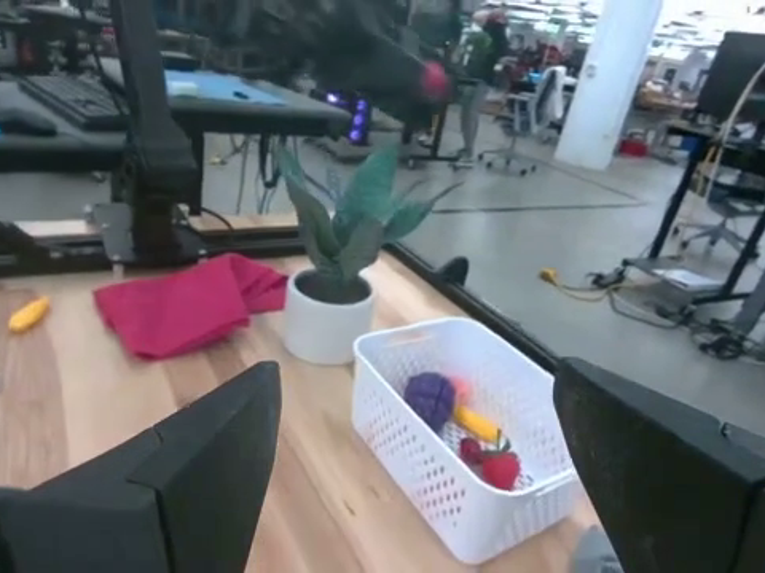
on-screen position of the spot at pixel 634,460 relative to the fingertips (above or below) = below
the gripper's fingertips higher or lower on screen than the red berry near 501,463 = higher
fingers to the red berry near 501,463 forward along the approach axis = 25.8 centimetres
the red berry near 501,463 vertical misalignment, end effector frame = down 23.4 centimetres
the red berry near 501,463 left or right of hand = right
